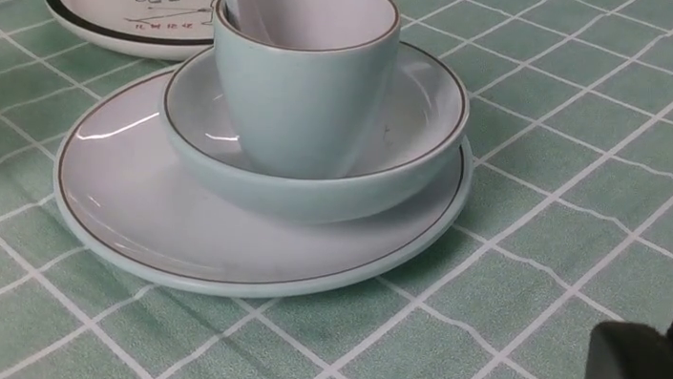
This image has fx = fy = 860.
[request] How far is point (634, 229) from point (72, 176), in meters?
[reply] Close to 0.241 m.
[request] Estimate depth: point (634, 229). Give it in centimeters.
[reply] Point (634, 229) sits about 37.3 cm away.
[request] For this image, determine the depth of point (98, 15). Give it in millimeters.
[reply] The depth is 516 mm.
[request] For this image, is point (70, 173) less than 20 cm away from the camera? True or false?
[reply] False
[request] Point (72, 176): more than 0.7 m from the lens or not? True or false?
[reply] False
